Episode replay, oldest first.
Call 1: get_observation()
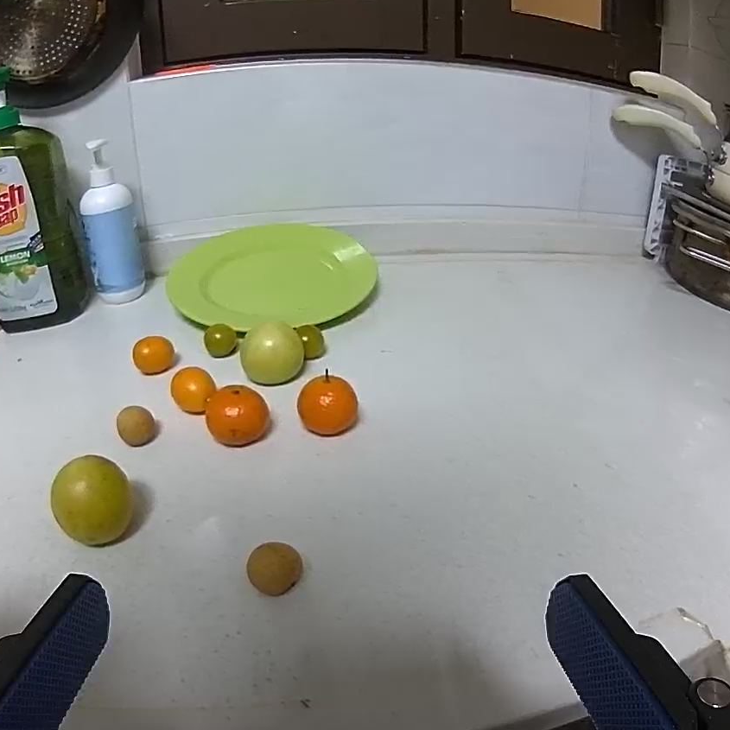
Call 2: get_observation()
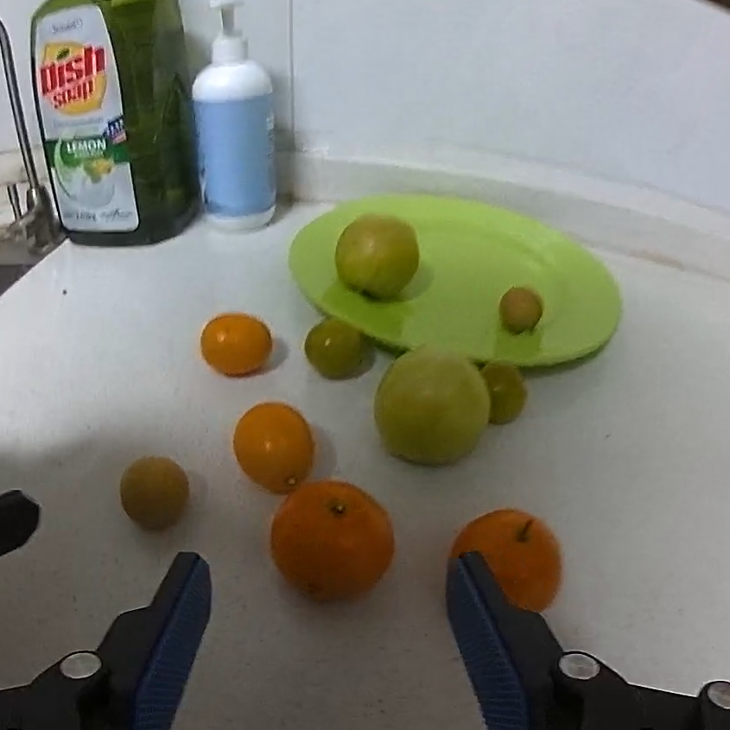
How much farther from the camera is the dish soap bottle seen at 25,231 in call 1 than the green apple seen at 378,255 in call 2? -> 169 millimetres
